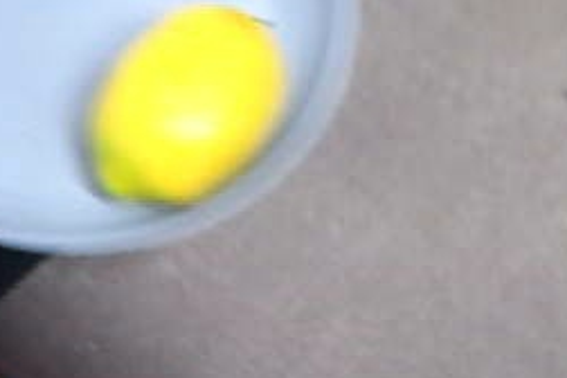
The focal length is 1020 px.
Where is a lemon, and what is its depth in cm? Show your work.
Pixel: (160, 145)
Edge pixels: (104, 189), (266, 27)
Size in the image = √((266 - 104)² + (189 - 27)²) = 229 px
True size ≈ 9.1 cm
Distance = focal length × true size / size in the image = 1020 × 9.1 / 229 = 40.5 cm
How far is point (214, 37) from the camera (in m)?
0.39
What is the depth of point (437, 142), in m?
0.46
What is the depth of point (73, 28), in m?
0.44
